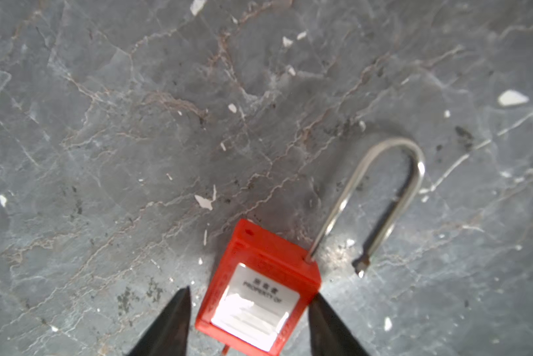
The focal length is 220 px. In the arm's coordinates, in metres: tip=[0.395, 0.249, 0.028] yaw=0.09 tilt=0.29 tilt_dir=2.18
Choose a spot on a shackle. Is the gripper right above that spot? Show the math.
Shackle: at (410, 146)
Where the gripper would land: (246, 300)
Error right in the picture ≈ 0.065 m
Error up in the picture ≈ 0.059 m
Picture right, in the arm's axes = (cos(yaw), sin(yaw)) = (cos(0.09), sin(0.09)) = (0.996, 0.090)
Picture up, in the arm's axes = (-sin(yaw), cos(yaw)) = (-0.090, 0.996)
Move = error right * picture right + error up * picture up = 0.065 * (0.996, 0.090) + 0.059 * (-0.090, 0.996) = (0.059, 0.065) m
New position = tip + move = (0.395, 0.249) + (0.059, 0.065) = (0.454, 0.314) m
Length of the move = sqrt(0.059^2 + 0.065^2) = 0.088 m
Lined up (within 0.02 m)? 0.088 >= 0.02, so no
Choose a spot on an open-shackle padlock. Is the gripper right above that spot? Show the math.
Open-shackle padlock: at (266, 282)
Where the gripper would land: (246, 300)
Error right in the picture ≈ 0.008 m
Error up in the picture ≈ 0.011 m
Picture right, in the arm's axes = (cos(yaw), sin(yaw)) = (cos(0.09), sin(0.09)) = (0.996, 0.090)
Picture up, in the arm's axes = (-sin(yaw), cos(yaw)) = (-0.090, 0.996)
Move = error right * picture right + error up * picture up = 0.008 * (0.996, 0.090) + 0.011 * (-0.090, 0.996) = (0.007, 0.012) m
New position = tip + move = (0.395, 0.249) + (0.007, 0.012) = (0.402, 0.261) m
Length of the move = sqrt(0.007^2 + 0.012^2) = 0.014 m
Lined up (within 0.02 m)? 0.014 < 0.02, so yes
